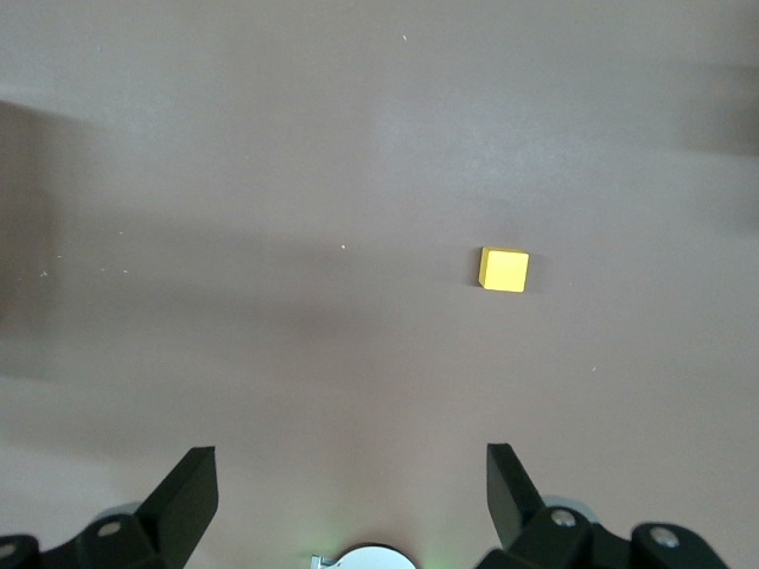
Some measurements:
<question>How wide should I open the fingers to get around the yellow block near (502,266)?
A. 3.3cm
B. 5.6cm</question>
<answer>B. 5.6cm</answer>
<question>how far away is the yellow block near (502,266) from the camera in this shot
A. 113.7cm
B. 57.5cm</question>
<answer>B. 57.5cm</answer>
